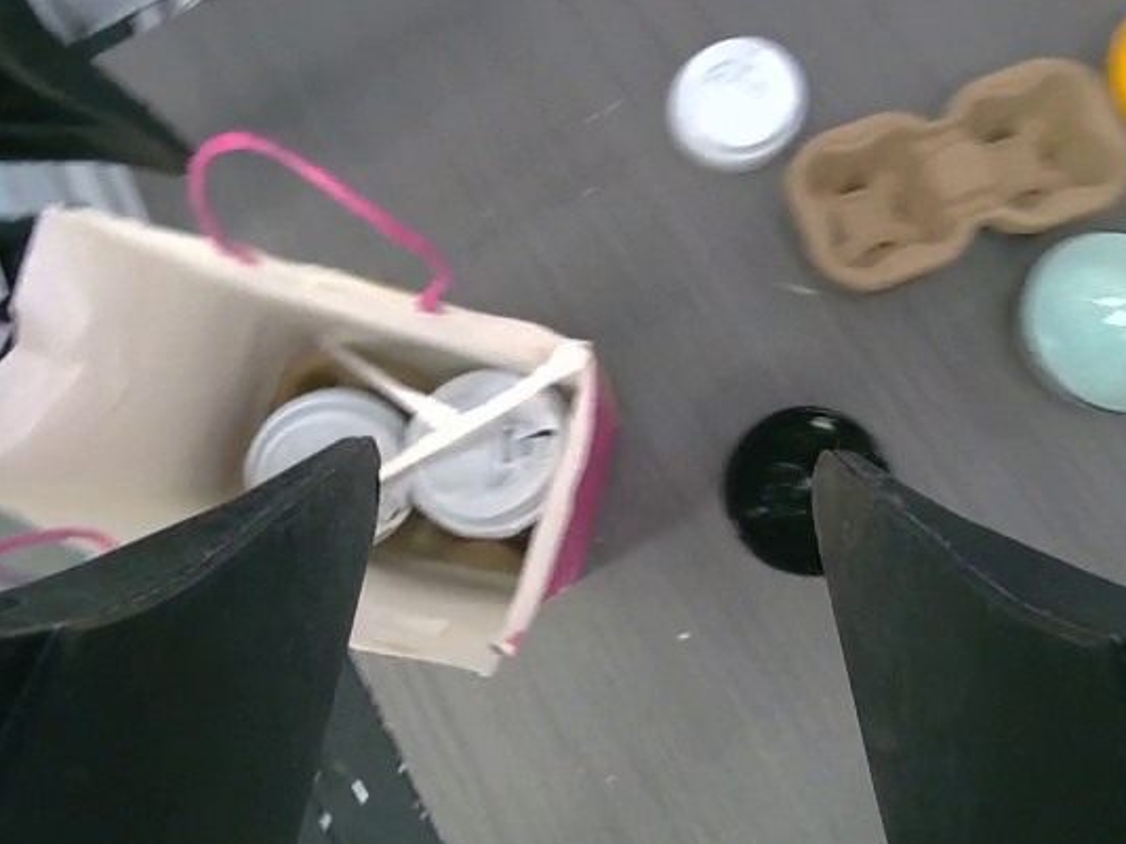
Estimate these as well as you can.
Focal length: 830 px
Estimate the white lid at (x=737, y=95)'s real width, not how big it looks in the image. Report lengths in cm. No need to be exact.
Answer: 9 centimetres.
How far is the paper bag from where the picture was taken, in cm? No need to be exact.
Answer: 35 centimetres.
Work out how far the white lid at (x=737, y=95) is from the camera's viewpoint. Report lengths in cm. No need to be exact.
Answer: 56 centimetres.
